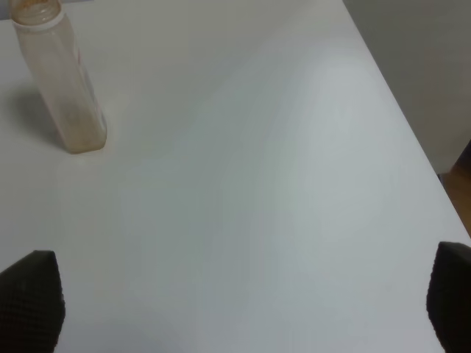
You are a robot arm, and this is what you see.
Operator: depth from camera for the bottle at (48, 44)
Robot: About 36.6 cm from the camera.
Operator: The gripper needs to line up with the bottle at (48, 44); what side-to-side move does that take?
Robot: 14.6 cm left to line up with the bottle at (48, 44).
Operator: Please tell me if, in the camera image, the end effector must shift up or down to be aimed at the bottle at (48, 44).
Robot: Up, in the camera frame.
